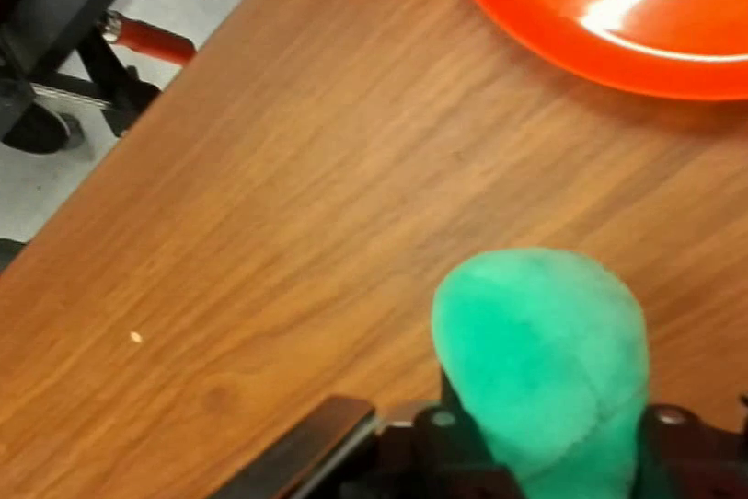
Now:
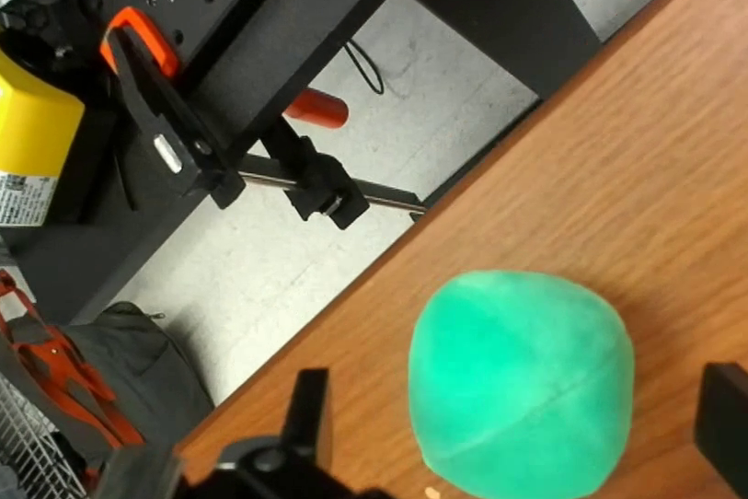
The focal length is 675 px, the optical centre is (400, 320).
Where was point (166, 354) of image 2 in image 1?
hidden
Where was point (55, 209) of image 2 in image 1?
out of view
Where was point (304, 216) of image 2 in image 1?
[117, 133]
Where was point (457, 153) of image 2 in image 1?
hidden
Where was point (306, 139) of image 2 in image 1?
[132, 68]
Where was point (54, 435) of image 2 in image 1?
out of view
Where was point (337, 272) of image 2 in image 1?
hidden
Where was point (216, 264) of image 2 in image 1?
hidden
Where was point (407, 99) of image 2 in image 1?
hidden
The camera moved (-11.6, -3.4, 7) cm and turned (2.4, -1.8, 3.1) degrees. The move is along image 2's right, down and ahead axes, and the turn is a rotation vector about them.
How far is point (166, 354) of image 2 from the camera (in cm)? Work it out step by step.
Same point in image 1: hidden, so can't triangulate
Depth ≈ 107.2 cm
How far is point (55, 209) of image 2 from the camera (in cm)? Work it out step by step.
Same point in image 1: out of view, so can't triangulate
Depth ≈ 35.2 cm
